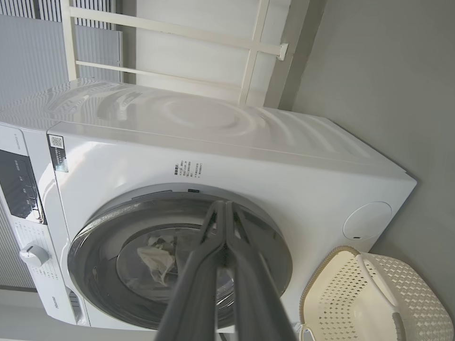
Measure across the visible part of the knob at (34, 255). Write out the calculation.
Physical size: about 5.0 cm
Endpoints: (25, 246), (42, 263)
Apparent size = sqrt((42 - 25)^2 + (263 - 246)^2) = 24 px
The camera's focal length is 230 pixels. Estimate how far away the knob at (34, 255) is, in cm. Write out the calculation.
Distance from the camera = focal length * physical size / apparent size = 230 * 5.0 / 24 = 47.9 cm
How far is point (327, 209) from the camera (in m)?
0.46
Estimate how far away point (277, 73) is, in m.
1.07
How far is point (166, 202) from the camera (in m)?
0.37
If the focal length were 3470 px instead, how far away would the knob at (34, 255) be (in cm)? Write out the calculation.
Distance from the camera = focal length * physical size / apparent size = 3470 * 5.0 / 24 = 722.9 cm
